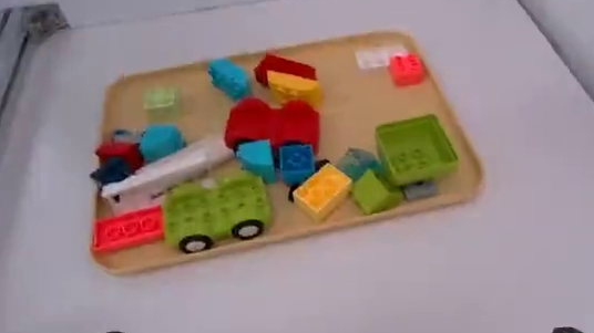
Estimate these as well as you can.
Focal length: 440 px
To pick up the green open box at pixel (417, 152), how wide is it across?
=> 6.9 cm
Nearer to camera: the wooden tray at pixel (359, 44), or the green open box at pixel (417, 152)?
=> The green open box
